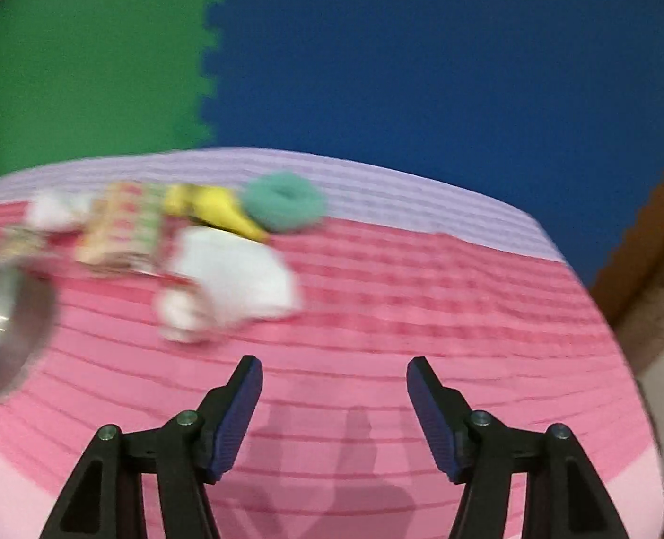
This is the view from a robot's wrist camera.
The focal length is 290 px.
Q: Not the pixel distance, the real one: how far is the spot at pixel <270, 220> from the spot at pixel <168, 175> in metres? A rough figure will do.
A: 0.19 meters
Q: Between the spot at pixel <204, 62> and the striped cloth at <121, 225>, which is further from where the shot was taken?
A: The spot at pixel <204, 62>
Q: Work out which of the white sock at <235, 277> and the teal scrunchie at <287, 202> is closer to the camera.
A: The white sock
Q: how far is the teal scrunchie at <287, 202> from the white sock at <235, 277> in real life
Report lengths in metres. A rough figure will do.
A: 0.12 meters
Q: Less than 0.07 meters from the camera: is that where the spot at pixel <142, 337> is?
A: No
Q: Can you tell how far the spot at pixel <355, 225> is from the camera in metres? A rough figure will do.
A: 0.30 meters
